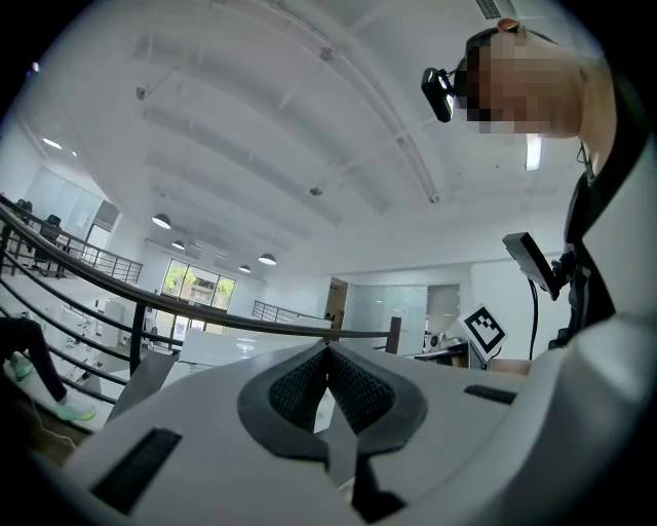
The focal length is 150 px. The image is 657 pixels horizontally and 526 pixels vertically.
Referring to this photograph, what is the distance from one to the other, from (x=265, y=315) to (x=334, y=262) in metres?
3.737

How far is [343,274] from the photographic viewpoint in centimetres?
388.2

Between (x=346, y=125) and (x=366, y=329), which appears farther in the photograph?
(x=366, y=329)

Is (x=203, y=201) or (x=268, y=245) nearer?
(x=203, y=201)

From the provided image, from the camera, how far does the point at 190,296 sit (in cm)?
512.5

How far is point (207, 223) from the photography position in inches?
193.01

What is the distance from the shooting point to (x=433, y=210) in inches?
104.29

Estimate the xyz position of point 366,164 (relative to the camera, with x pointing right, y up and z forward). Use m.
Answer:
(0.687, 1.802, 2.486)

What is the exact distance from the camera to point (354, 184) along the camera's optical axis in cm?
282.7

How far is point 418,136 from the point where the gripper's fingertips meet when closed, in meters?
2.665

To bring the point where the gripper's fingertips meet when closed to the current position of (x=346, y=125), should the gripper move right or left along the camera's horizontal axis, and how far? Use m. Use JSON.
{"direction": "right", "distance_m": 0.260}

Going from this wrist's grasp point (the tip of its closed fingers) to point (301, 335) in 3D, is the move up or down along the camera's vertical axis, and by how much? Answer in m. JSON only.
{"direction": "down", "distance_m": 0.566}

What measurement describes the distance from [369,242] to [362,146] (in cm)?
201.2

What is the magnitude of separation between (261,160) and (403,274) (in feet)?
15.208

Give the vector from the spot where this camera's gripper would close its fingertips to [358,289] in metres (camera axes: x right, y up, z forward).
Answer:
(1.073, -0.843, 5.410)

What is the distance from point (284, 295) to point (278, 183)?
395.5 cm

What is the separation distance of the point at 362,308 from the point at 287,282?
2.958 meters

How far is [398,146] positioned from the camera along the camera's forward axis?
177.6 centimetres

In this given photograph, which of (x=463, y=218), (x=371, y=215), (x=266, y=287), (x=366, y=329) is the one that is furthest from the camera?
(x=266, y=287)

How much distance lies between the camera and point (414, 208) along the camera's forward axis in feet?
9.726

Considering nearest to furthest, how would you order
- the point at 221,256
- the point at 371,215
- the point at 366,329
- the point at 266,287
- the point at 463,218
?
1. the point at 463,218
2. the point at 371,215
3. the point at 366,329
4. the point at 221,256
5. the point at 266,287

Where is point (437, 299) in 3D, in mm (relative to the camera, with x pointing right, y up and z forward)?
(3090, -995, 3835)

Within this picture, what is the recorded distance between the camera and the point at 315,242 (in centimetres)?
492.0

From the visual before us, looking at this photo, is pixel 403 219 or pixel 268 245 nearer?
pixel 403 219

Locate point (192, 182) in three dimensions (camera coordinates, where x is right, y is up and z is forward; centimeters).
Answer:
(-374.3, 225.9, 315.3)

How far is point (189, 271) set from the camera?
207.32 inches

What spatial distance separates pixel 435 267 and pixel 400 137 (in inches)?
86.09
